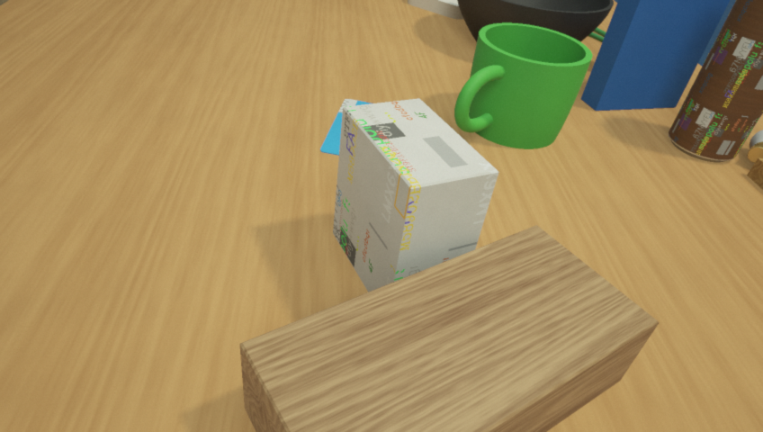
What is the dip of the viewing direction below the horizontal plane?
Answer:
38 degrees
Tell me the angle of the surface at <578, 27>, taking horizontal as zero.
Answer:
69 degrees
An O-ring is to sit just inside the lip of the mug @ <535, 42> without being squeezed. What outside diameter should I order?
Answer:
7.4 cm
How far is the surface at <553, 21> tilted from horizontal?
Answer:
75 degrees
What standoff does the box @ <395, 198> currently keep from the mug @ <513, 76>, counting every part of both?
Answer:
8.6 cm
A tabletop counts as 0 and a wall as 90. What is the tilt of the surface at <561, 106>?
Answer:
87 degrees
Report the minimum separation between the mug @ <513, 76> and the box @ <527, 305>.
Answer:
12.4 cm
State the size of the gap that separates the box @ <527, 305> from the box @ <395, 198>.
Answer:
0.5 cm
